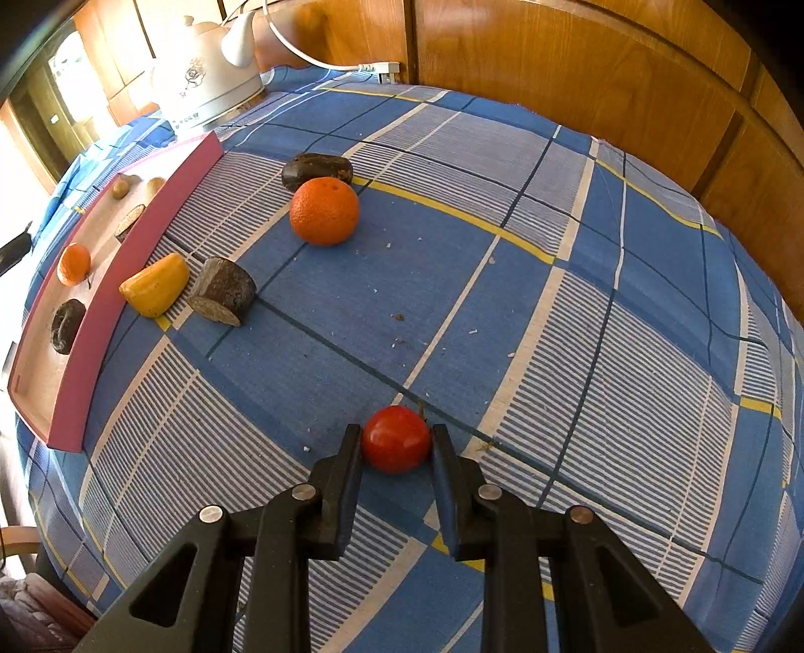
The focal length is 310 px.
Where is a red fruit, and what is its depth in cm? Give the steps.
Position in the image: (396, 438)
Opposite edges: (362, 439), (431, 439)
Apparent span = 431 - 362 = 69 px
Actual span ≈ 2.6 cm
Depth = focal length * actual span / apparent span = 310 * 2.6 / 69 = 11.7 cm
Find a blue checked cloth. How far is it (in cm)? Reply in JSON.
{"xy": [578, 282], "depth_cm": 15.3}
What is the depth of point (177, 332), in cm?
15.2
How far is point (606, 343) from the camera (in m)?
0.138
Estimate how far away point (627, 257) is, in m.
0.159
